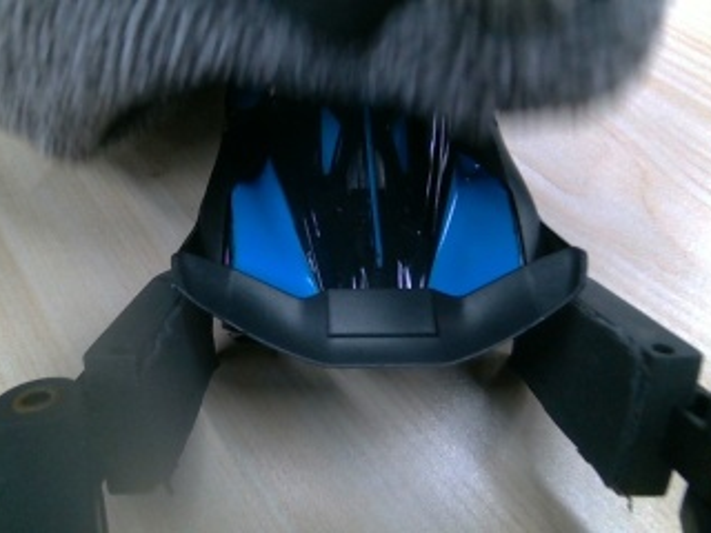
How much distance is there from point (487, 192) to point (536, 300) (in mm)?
23

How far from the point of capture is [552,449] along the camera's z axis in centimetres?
9.9

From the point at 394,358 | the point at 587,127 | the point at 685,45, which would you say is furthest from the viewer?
the point at 685,45

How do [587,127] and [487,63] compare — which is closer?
[487,63]

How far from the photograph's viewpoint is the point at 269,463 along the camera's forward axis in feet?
0.312

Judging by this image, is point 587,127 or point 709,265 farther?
point 587,127

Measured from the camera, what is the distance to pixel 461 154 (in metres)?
0.087

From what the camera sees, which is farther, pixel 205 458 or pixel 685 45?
pixel 685 45

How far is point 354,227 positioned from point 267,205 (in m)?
0.015

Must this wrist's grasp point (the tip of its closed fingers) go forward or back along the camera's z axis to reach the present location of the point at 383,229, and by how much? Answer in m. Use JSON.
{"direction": "back", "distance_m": 0.036}

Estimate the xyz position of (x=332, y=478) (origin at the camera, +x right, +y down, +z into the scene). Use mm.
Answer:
(-5, 42, 94)

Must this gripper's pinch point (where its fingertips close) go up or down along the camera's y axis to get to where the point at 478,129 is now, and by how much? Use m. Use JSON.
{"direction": "up", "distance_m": 0.031}

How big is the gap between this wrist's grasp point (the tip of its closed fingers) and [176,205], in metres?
0.055

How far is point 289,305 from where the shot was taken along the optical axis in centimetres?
6.6

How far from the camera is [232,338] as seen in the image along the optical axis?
0.100 meters

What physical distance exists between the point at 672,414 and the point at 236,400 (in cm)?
7.6

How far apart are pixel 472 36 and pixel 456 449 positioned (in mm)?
76

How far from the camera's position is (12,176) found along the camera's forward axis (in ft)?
0.423

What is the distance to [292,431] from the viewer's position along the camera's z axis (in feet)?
0.323

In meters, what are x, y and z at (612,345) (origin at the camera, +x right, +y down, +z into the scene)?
(0.035, 0.011, 0.068)

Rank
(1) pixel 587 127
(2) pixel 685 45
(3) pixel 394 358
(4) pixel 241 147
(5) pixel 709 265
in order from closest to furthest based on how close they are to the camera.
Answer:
(3) pixel 394 358 < (4) pixel 241 147 < (5) pixel 709 265 < (1) pixel 587 127 < (2) pixel 685 45

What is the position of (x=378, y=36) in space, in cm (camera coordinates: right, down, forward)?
(0.4, -3.6, 7.6)

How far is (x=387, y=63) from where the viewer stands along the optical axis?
0.078 m

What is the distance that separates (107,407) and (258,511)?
43mm

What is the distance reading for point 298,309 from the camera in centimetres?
6.6

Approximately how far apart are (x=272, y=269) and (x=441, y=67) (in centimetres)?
4.3

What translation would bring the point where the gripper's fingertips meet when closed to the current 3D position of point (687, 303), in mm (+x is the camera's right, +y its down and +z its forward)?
(76, 2, 5)
